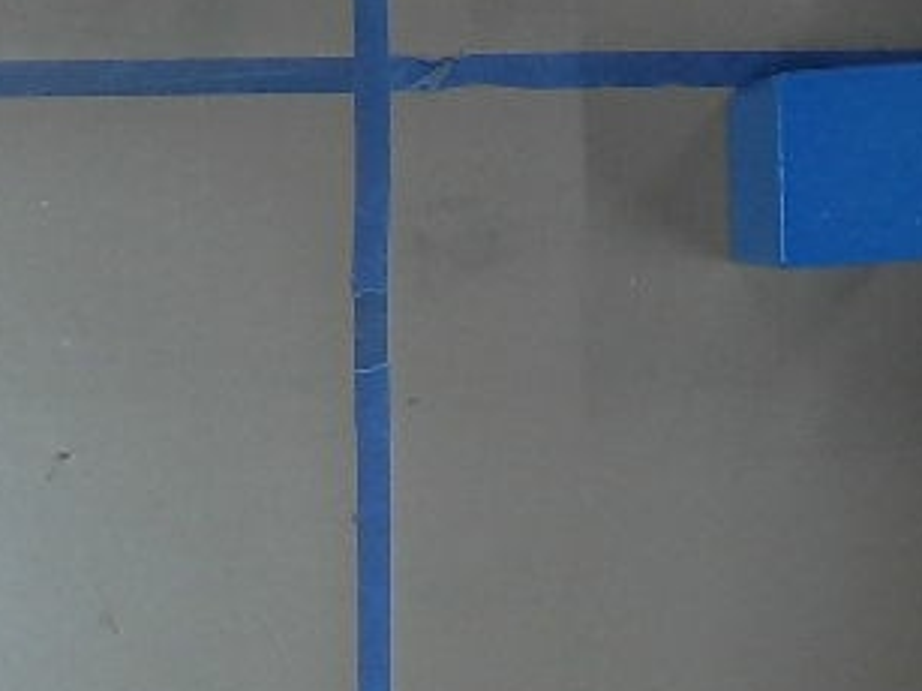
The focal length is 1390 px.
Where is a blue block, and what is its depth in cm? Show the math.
Pixel: (848, 154)
Edges: (844, 69), (855, 261)
Apparent size = √((855 - 844)² + (261 - 69)²) = 192 px
True size ≈ 4.9 cm
Depth = focal length · true size / apparent size = 1390 · 4.9 / 192 = 35.5 cm
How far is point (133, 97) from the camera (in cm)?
40.1
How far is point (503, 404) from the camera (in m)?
0.419
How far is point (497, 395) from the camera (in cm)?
41.8
